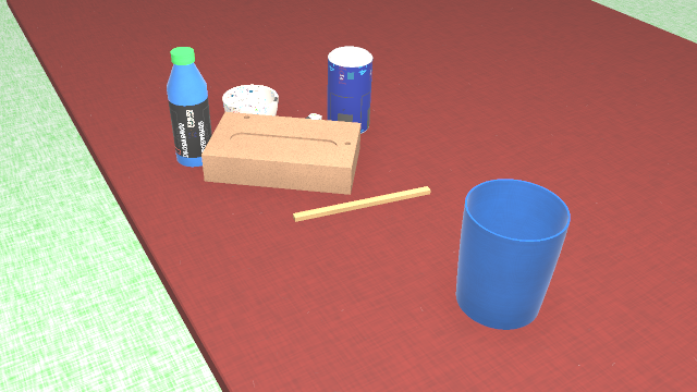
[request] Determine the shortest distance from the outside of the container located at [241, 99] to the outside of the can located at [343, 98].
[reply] ~8 cm
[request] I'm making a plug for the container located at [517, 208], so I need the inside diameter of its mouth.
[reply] ~10 cm
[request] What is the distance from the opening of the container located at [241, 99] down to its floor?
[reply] ~3 cm
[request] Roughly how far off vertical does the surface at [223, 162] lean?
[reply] ~1°
